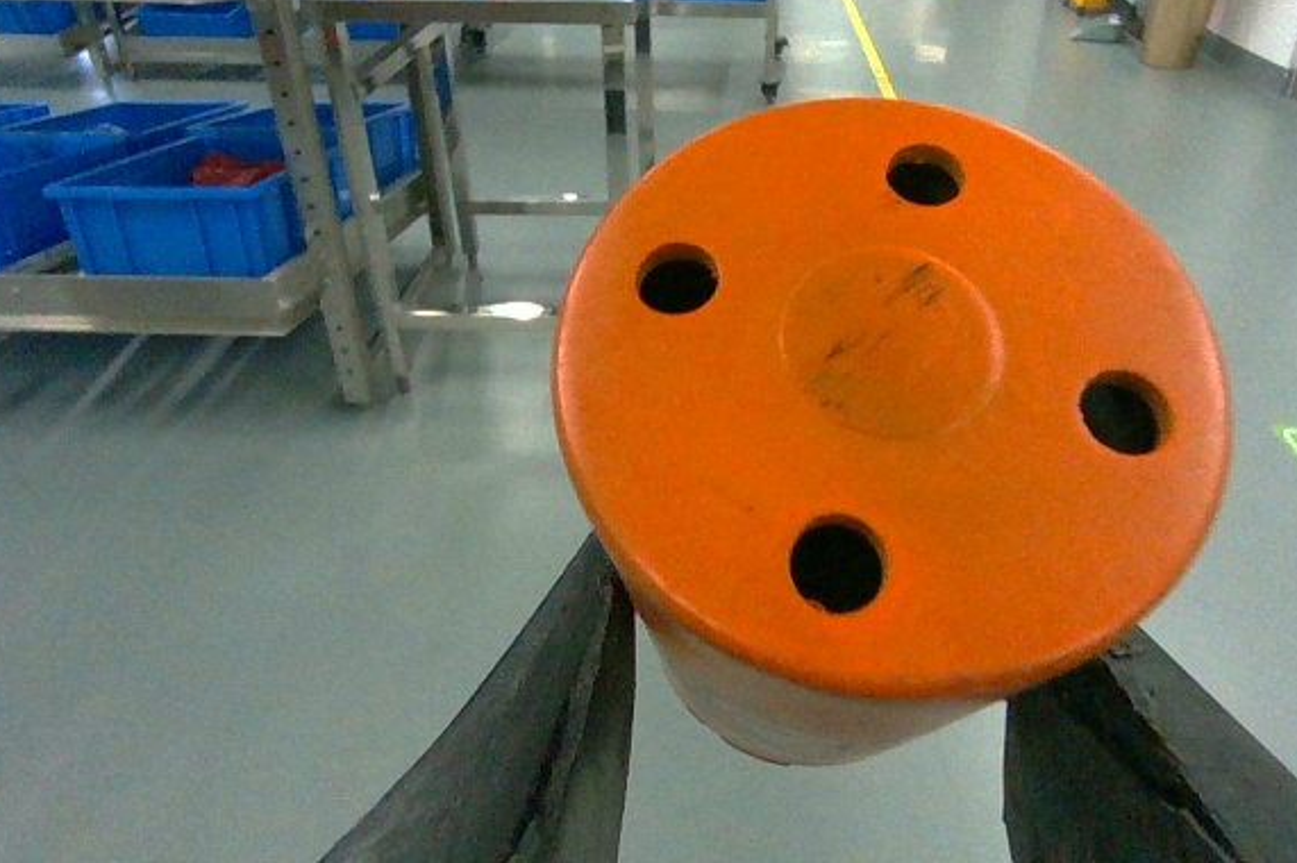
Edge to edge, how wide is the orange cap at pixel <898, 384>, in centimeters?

4.7 centimeters

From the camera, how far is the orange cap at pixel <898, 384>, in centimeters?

6.2 centimeters

